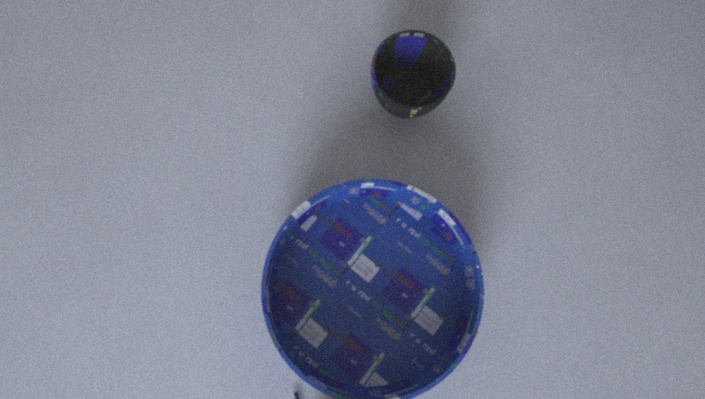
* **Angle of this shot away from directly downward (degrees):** 11 degrees
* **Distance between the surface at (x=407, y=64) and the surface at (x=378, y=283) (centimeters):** 16.5 centimetres
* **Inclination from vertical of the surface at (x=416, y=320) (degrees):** 90 degrees
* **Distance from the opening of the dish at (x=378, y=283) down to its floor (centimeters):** 4.2 centimetres
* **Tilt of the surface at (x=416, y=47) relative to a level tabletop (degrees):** 81 degrees
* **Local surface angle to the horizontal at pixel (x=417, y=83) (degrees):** 0 degrees
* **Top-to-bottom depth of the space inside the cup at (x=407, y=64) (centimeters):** 4.0 centimetres
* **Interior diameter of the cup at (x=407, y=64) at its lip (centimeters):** 5.4 centimetres
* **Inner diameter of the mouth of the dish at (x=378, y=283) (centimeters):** 13.4 centimetres
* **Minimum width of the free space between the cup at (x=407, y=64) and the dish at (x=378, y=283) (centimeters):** 5.1 centimetres
